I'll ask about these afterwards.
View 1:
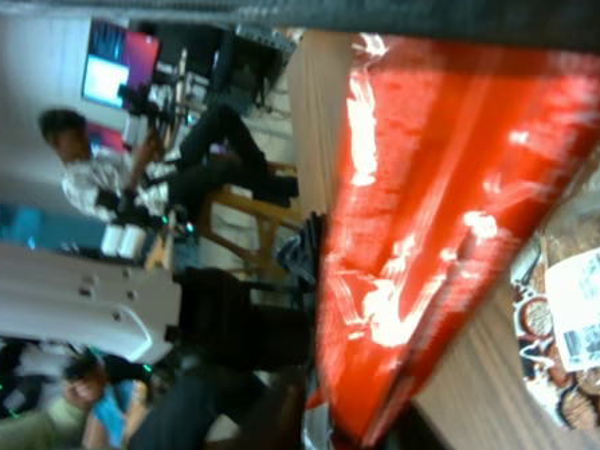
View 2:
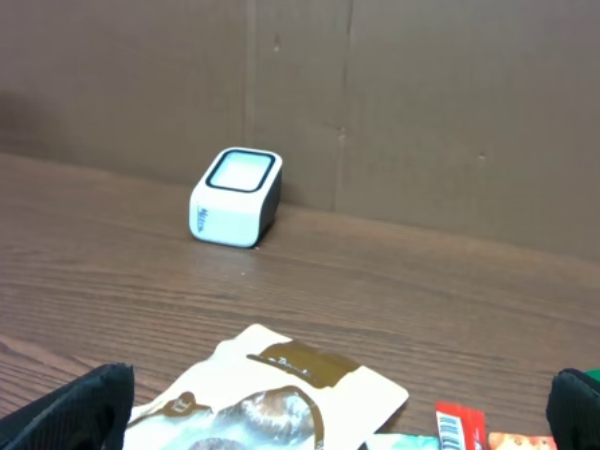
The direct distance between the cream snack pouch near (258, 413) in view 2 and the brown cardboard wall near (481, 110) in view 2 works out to 44.0 cm.
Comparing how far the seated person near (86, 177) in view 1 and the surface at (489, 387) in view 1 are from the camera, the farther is the seated person near (86, 177) in view 1.
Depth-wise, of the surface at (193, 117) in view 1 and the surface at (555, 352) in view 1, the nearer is the surface at (555, 352) in view 1.
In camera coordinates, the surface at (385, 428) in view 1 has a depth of 6.6 cm.
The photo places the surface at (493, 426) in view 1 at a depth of 24.7 cm.
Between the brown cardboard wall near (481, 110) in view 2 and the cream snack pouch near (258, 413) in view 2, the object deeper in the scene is the brown cardboard wall.
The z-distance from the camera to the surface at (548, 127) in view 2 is 50.6 cm.
